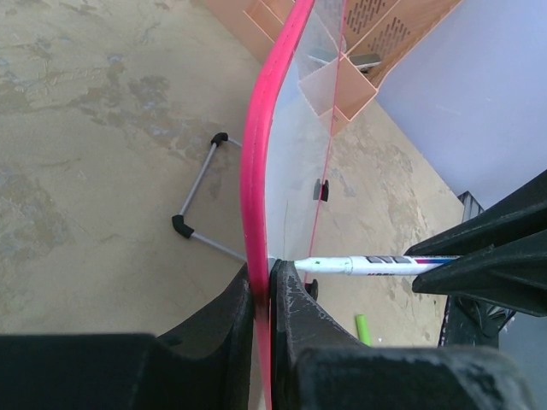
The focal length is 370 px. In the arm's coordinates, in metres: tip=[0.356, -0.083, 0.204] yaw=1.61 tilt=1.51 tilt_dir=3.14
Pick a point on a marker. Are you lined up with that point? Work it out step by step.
Marker: at (351, 265)
Going straight down, the gripper lands at: (130, 374)
Gap right in the picture ≈ 0.049 m
Gap up in the picture ≈ 0.020 m
Picture right, in the arm's axes = (cos(yaw), sin(yaw)) = (cos(1.61), sin(1.61)) = (-0.039, 0.999)
Picture up, in the arm's axes = (-sin(yaw), cos(yaw)) = (-0.999, -0.039)
Move = gap right * picture right + gap up * picture up = 0.049 * (-0.039, 0.999) + 0.020 * (-0.999, -0.039) = (-0.022, 0.048) m
Goal = tip + move = (0.356, -0.083) + (-0.022, 0.048) = (0.334, -0.035) m
Length of the move = sqrt((-0.022)^2 + 0.048^2) = 0.053 m
Lined up (within 0.02 m)? 0.053 >= 0.02, so no
